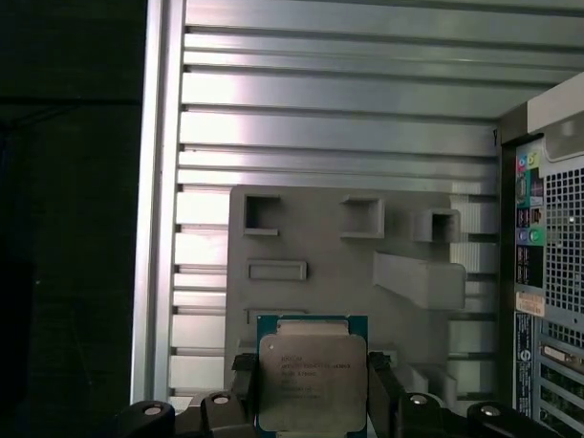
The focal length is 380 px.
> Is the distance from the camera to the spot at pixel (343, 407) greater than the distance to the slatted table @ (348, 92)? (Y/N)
N
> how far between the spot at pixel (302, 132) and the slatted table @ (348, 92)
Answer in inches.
That's roughly 2.5 in.
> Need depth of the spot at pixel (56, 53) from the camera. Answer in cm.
That's 120.1 cm.
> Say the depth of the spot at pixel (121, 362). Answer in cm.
The depth is 116.7 cm.
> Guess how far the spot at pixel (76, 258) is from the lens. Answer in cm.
The depth is 117.9 cm.
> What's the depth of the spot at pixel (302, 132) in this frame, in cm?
It's roughly 38.0 cm from the lens.
